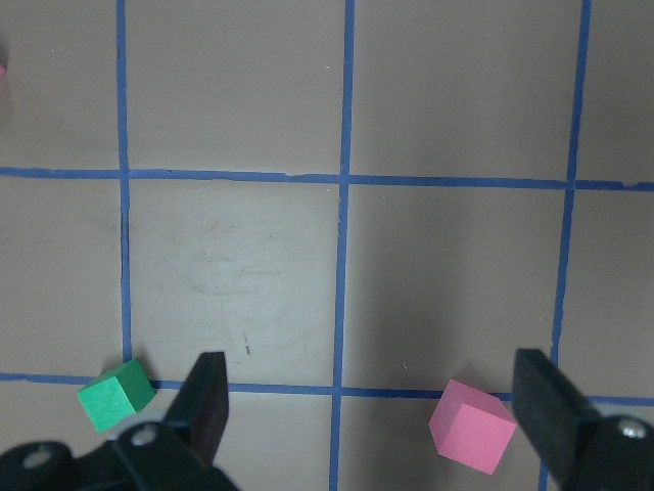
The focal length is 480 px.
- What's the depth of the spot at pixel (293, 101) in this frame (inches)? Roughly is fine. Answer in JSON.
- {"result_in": 20}
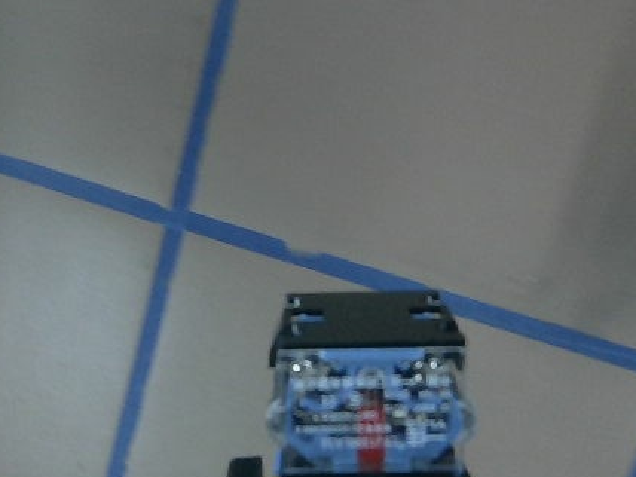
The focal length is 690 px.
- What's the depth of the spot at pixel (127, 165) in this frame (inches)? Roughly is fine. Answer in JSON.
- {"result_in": 13}
